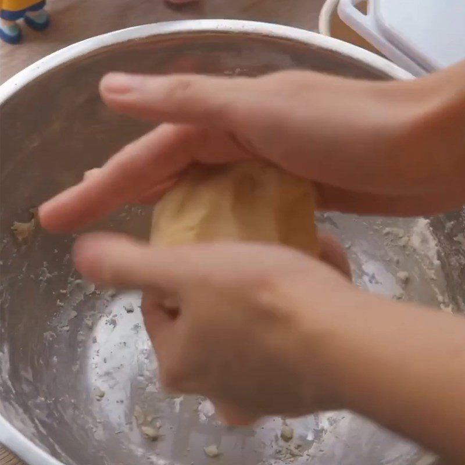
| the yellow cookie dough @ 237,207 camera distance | 40.3 cm. |
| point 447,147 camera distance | 37.6 cm. |
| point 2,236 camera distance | 48.4 cm. |
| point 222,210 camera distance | 39.7 cm. |
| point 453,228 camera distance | 49.9 cm. |
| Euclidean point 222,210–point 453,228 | 16.4 cm. |
